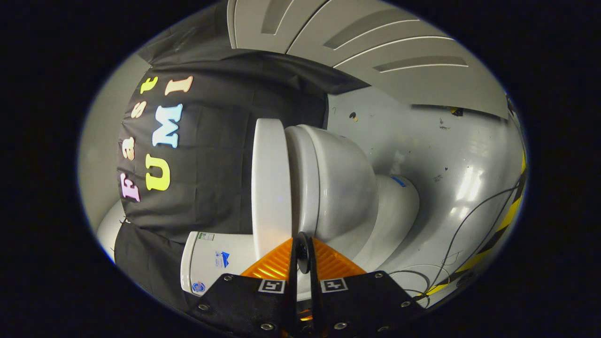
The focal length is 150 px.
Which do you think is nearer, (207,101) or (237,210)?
(207,101)

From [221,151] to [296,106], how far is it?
2.202ft

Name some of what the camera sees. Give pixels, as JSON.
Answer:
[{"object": "glossy grey floor", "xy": [445, 154]}]

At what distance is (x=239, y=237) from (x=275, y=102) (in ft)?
3.170

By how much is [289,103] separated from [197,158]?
0.818 m

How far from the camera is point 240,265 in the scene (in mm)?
351

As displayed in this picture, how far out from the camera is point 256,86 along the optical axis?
87.2 cm

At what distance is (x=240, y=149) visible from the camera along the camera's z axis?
1.016m

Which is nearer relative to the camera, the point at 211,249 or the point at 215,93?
the point at 211,249

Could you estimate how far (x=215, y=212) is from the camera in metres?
1.049

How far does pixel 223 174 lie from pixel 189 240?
0.715 metres

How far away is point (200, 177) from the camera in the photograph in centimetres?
94.9

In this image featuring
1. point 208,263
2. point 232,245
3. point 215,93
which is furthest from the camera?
point 215,93

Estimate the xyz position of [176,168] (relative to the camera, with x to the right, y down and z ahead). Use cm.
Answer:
(-98.8, -2.2, 84.3)

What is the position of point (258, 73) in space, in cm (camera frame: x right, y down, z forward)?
(-31.7, -77.2, 79.6)

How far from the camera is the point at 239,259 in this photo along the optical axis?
0.380m

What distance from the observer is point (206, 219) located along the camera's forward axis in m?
1.019

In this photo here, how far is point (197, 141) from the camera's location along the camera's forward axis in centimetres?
87.0
